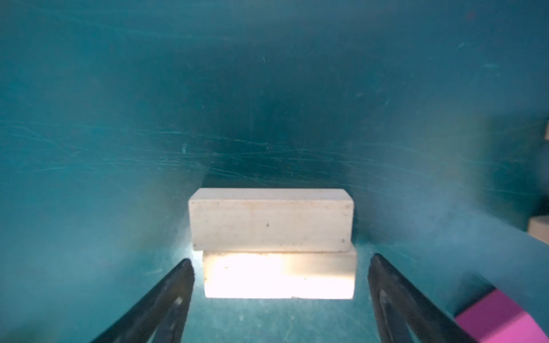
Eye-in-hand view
| the tan oblong block at <250, 275> offset left or right | Left: 12 millimeters. |
